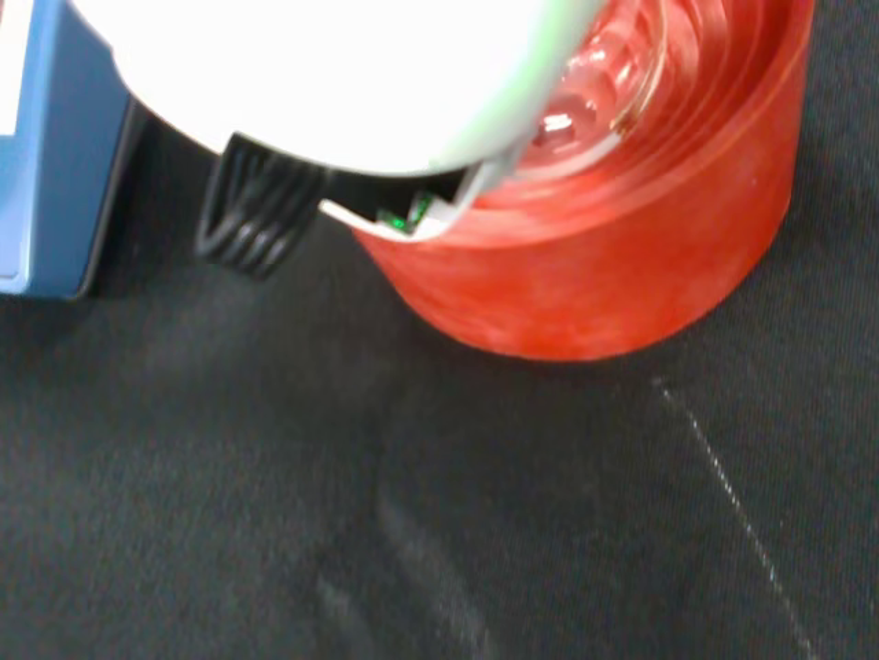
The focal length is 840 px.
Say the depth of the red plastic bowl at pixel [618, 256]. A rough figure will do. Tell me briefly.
That's 0.13 m.
